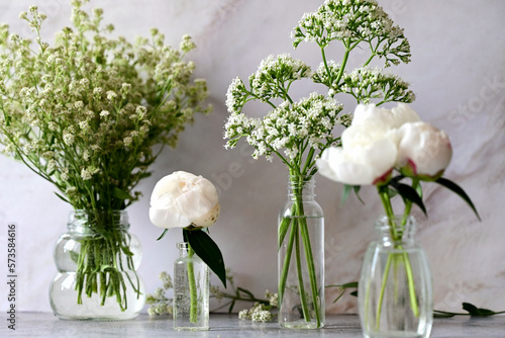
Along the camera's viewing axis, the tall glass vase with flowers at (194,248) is 34.2in out.
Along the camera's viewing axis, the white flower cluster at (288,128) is 33.1in out.
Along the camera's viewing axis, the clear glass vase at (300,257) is 34.4in out.
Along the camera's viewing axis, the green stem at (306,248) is 34.2in out.
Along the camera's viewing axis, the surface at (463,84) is 39.4in out.
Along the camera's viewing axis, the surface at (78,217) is 37.5in out.
